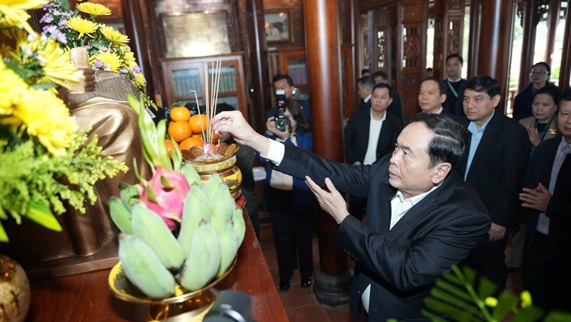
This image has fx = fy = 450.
Is it the black camera located at 281,111 or the photographer holding camera located at 289,196 that's larger?
=> Going with the photographer holding camera.
Estimate how far the black camera located at 281,111 lies from the photographer holding camera located at 289,196 in the physical scene. [meters]
=> Best guess: 0.6 metres.
